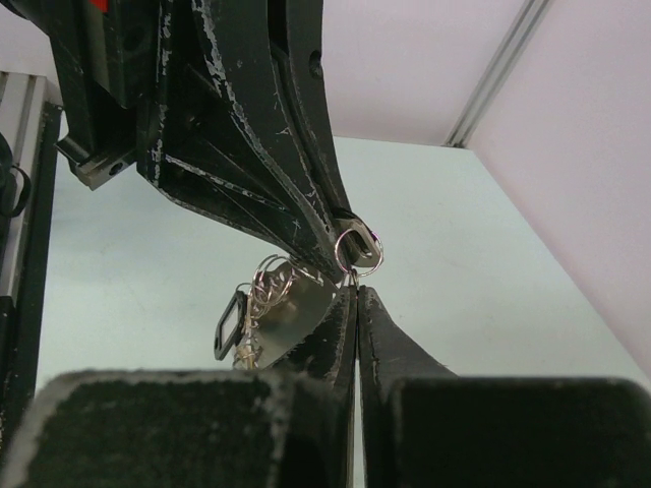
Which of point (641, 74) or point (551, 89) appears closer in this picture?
point (641, 74)

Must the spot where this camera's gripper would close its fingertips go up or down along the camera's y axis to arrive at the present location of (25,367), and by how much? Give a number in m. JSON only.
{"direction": "down", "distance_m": 0.083}

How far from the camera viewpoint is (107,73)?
11.7cm

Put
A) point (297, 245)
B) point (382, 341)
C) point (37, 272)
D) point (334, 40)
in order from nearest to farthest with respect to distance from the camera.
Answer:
point (382, 341) < point (297, 245) < point (37, 272) < point (334, 40)

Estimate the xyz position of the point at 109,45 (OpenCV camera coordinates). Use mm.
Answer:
(-52, -48, 108)

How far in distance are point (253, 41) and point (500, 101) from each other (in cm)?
81.3

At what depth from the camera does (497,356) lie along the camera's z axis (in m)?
0.519

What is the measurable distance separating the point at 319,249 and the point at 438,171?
2.162 feet

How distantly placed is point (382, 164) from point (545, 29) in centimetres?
36.2

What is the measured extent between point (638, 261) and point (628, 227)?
0.052 metres

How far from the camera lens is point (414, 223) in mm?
649

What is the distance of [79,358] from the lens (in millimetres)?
387

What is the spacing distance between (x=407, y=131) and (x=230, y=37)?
0.815 m

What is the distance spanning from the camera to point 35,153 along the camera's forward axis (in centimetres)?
52.8

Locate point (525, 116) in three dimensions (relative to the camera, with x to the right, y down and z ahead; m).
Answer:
(0.360, -0.229, 0.758)

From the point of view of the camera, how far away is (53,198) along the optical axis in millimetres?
495

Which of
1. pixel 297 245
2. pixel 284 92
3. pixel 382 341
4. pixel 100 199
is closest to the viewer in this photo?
pixel 382 341

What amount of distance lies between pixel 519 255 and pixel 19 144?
2.258 ft

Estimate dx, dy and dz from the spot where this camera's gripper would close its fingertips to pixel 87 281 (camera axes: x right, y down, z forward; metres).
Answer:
(-0.239, 0.018, 0.290)

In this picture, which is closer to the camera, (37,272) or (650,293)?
(37,272)

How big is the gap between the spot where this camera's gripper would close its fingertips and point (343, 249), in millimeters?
21

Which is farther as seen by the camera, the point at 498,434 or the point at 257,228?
the point at 257,228

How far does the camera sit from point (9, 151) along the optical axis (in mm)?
373

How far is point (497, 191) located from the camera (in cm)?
78.8

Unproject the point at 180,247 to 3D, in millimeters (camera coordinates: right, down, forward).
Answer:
(-159, 4, 496)

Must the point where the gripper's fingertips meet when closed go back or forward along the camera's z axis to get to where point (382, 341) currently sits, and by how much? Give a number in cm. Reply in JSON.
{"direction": "back", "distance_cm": 5.5}

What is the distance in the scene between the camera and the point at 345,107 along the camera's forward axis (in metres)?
0.794
